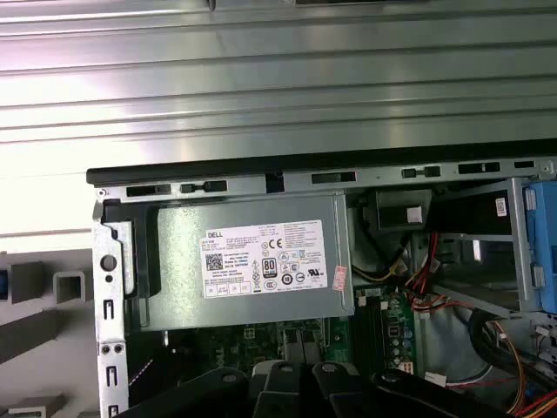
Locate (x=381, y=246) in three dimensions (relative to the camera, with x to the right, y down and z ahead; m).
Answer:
(0.110, 0.035, 0.367)

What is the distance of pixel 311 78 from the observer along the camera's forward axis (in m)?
0.39

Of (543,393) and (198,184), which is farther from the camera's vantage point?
(543,393)

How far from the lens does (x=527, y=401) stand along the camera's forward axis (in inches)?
12.64

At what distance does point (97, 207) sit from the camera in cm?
20.3

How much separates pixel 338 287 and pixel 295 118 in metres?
0.23

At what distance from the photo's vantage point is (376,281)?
1.138 ft

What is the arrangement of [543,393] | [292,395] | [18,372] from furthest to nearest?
[18,372], [543,393], [292,395]

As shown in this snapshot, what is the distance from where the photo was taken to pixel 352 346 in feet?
1.15

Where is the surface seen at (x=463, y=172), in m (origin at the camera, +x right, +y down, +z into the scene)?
(0.115, -0.025, 0.213)

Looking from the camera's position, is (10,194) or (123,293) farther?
(10,194)

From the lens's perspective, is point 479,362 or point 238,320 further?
point 479,362

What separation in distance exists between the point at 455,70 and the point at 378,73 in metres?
0.09

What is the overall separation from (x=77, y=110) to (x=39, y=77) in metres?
0.06

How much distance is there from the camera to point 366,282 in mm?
362

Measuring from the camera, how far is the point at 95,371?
35.9cm

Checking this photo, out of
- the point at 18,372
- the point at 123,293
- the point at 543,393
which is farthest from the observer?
the point at 18,372

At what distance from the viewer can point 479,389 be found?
0.36 m

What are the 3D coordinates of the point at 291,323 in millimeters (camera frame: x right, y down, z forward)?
(13, 111, 347)

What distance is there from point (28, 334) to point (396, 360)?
1.170 feet

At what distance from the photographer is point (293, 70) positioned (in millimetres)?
386

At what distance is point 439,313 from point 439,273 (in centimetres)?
5.7

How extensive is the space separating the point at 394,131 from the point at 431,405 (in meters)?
0.34
